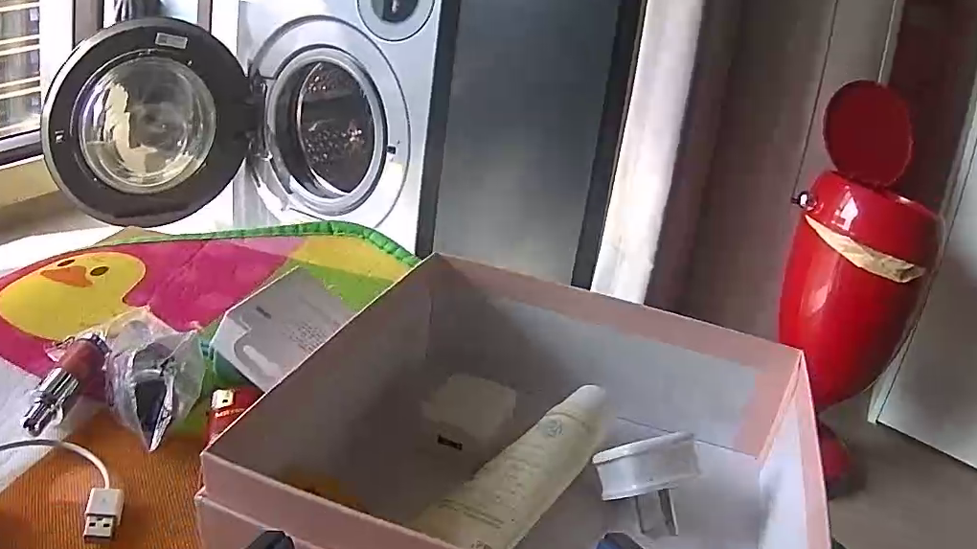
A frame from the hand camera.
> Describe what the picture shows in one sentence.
An open pink box holding a cream tube and a white plug sits among small items on a colourful mat, with an open washing machine and a red bin behind.
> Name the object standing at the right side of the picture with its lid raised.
a red bin
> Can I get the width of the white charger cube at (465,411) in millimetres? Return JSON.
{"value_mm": 41}
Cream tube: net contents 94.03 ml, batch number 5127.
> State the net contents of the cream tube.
94.03 ml
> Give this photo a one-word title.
Unboxing
